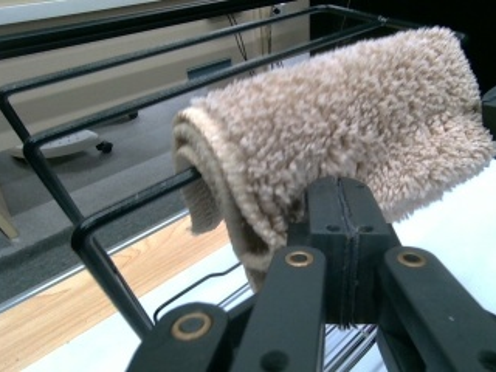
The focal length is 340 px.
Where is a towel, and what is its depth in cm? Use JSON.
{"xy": [344, 117], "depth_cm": 11.1}
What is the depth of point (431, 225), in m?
0.433
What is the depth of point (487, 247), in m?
0.405
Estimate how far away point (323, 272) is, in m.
0.065
